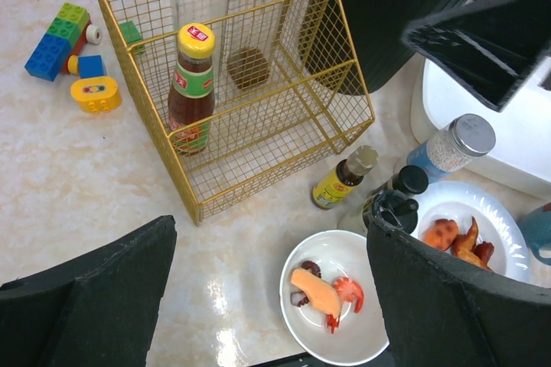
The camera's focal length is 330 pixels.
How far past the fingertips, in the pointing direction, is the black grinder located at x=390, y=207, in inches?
Around 6 in

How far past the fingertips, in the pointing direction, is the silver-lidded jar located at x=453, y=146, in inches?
Around 9 in

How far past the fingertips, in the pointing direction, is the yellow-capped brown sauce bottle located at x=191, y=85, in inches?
Around 8 in

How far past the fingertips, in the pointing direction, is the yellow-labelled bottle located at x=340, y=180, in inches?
Around 7 in

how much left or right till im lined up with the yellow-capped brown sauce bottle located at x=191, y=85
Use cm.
8 cm left

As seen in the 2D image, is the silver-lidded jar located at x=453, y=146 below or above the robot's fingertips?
Above

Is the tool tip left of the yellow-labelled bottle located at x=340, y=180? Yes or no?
Yes

